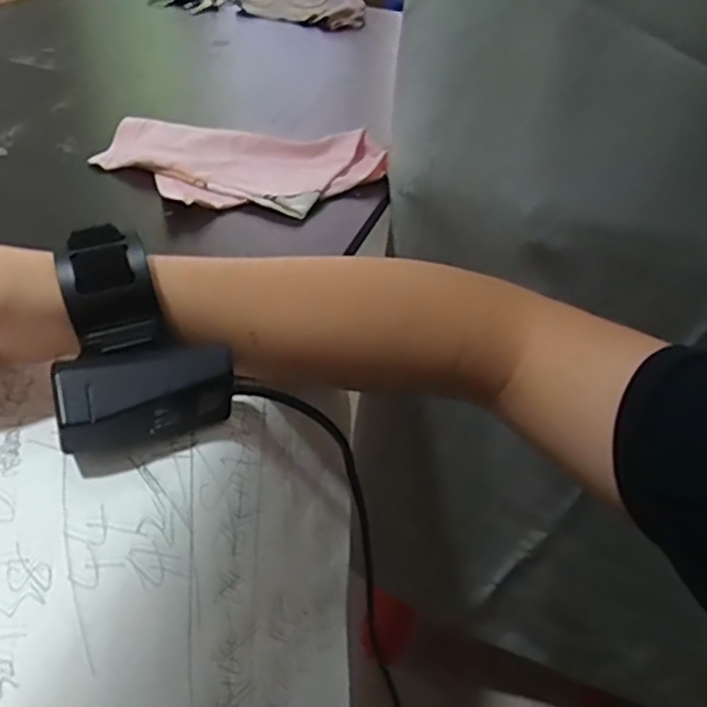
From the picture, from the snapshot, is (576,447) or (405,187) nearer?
(576,447)

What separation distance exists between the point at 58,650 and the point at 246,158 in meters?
0.37

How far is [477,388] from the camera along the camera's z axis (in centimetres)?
33.7

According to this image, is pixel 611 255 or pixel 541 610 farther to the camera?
pixel 541 610

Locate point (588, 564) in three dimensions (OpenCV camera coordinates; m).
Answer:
(0.226, 0.203, 0.637)

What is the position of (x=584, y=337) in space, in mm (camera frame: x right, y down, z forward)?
(116, -8, 334)

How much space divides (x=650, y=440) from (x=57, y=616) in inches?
9.75

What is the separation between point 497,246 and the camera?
0.46 m

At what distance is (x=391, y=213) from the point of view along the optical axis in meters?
0.50

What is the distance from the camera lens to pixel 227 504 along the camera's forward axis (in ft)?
0.91

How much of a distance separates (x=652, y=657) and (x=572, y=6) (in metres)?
0.66

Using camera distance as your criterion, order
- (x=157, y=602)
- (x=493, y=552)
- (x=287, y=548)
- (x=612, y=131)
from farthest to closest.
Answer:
(x=493, y=552) → (x=612, y=131) → (x=287, y=548) → (x=157, y=602)

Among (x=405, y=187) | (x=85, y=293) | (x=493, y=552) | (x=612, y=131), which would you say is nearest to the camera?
(x=85, y=293)

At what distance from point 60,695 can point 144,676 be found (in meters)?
0.03

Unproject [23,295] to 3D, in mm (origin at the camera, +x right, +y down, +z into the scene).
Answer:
(-127, -22, 256)

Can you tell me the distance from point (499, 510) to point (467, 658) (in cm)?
40.1

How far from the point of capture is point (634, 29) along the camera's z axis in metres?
0.36

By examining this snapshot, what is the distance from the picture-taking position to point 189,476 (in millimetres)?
270

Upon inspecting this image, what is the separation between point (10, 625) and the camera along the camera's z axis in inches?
8.34

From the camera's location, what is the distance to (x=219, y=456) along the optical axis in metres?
0.28

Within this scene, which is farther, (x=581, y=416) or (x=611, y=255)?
(x=611, y=255)

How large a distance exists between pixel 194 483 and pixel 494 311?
0.17m

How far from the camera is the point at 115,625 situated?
0.22m
